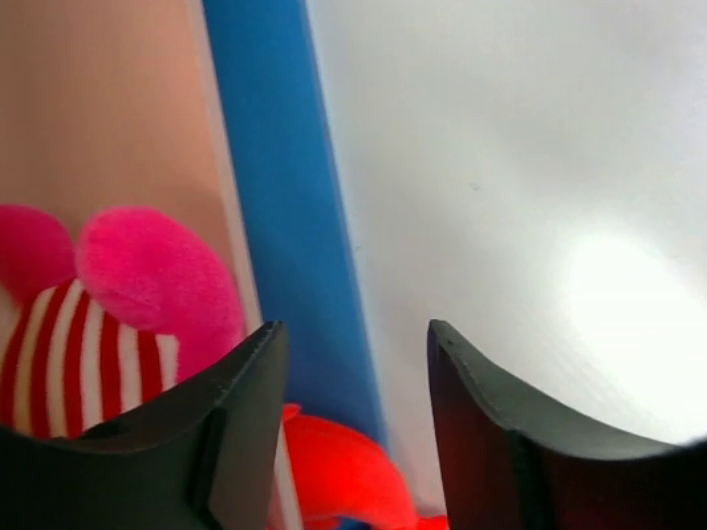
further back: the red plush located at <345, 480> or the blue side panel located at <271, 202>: the blue side panel
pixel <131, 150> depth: 23 centimeters
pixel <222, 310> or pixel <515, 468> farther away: pixel <222, 310>
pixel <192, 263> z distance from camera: 18 centimeters
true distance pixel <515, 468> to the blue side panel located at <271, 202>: 31 centimeters
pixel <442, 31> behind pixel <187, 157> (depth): 10 centimeters
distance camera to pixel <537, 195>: 31 centimeters
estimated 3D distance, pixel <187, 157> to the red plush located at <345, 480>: 20 centimeters
